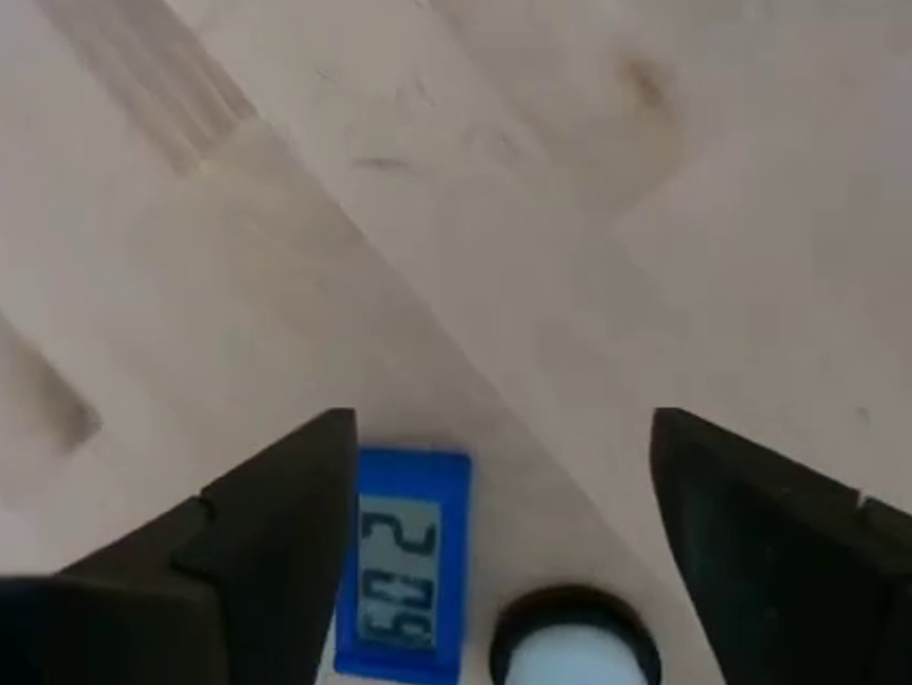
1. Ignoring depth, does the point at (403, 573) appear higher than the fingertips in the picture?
No
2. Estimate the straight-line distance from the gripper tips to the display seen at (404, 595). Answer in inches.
Around 3.7 in
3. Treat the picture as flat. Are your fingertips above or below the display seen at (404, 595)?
Above
